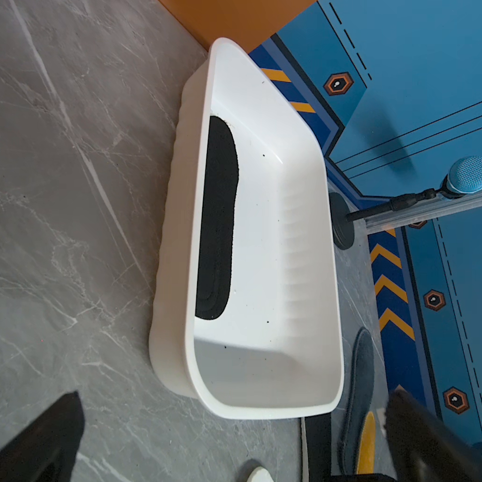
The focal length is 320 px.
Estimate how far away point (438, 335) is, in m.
0.70
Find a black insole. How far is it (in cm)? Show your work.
Location: (220, 181)
Endpoints: (210, 319), (225, 123)
Apparent size = √((225 − 210)² + (319 − 123)²) = 197 px
Actual size ≈ 23.2 cm
Distance from the camera = focal length × actual size ÷ apparent size = 320 × 23.2 ÷ 197 = 37.7 cm
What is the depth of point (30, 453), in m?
0.07
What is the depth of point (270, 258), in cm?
42.9
